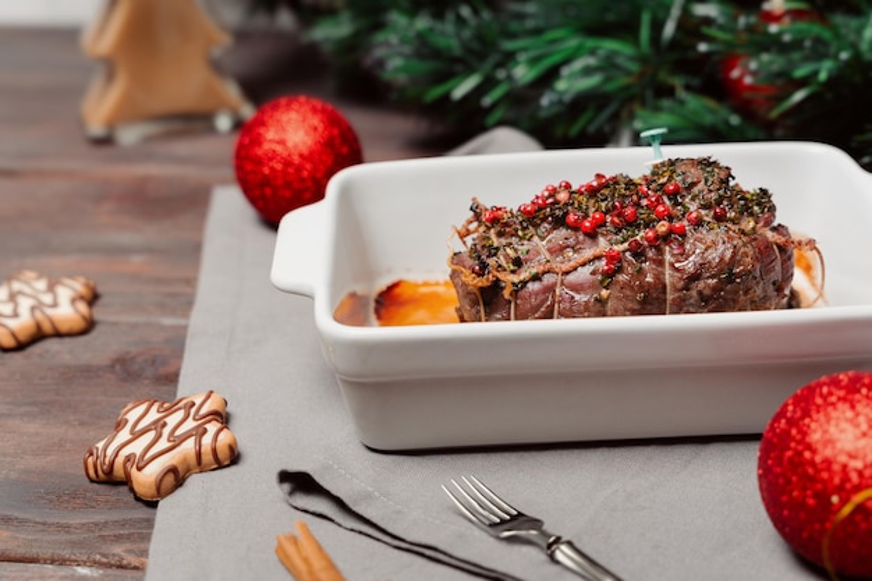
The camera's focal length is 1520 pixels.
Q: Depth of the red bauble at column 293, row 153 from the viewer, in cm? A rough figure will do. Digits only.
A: 84
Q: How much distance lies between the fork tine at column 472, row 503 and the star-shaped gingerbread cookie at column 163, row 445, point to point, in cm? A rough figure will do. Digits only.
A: 14
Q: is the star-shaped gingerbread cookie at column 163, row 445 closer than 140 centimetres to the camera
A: yes
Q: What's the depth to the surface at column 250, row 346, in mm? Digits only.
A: 772
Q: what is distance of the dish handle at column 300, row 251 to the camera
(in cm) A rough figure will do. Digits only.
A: 71
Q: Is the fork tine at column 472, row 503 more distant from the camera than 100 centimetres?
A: no
